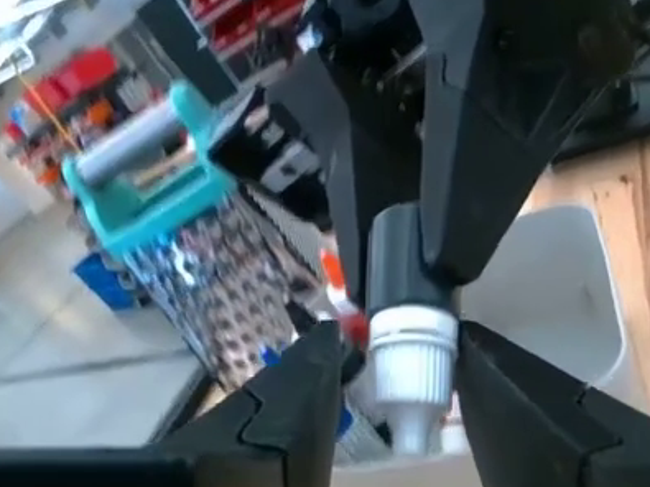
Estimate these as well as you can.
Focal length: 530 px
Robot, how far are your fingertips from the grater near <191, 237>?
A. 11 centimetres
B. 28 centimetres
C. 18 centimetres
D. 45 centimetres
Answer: B
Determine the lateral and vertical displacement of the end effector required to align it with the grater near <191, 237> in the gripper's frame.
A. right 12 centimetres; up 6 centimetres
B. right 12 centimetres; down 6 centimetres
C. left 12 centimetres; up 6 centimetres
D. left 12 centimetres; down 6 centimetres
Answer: D
